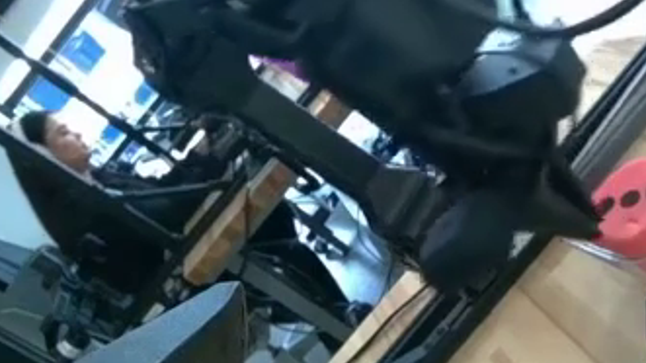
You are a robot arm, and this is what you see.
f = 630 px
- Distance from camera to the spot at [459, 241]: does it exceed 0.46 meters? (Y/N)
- N
